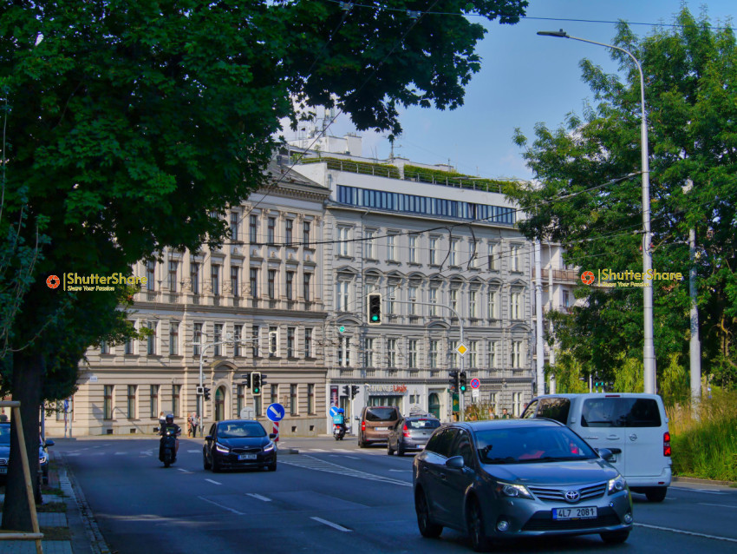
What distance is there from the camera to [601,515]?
1084cm

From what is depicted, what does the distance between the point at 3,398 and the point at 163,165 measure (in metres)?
24.7

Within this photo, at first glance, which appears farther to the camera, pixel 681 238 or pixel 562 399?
pixel 681 238

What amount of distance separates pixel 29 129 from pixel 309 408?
2351 inches

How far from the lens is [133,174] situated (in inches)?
512

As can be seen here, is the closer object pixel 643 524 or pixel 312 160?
pixel 643 524

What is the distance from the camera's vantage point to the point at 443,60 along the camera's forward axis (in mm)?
17641

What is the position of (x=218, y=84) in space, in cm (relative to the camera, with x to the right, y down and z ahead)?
(-202, -258, 1365)

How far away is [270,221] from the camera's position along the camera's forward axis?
70.4 metres

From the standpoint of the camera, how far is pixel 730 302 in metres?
30.6

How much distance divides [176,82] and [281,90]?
150cm

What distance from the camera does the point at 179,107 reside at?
13875mm

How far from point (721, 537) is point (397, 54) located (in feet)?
30.3

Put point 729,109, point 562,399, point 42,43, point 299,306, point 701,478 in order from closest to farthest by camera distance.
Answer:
point 42,43, point 562,399, point 701,478, point 729,109, point 299,306

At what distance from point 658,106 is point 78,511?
2134 centimetres

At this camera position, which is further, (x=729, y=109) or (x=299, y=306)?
(x=299, y=306)

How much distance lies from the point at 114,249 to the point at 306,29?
4804mm

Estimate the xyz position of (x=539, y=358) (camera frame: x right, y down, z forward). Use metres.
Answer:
(7.67, 3.63, 45.53)

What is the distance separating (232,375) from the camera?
67812 mm

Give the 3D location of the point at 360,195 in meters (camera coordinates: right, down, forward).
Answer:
(-0.61, -5.96, 74.75)

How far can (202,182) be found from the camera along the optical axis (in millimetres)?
14250

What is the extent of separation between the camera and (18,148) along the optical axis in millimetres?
13633

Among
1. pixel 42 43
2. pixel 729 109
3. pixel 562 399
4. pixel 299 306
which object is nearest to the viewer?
pixel 42 43
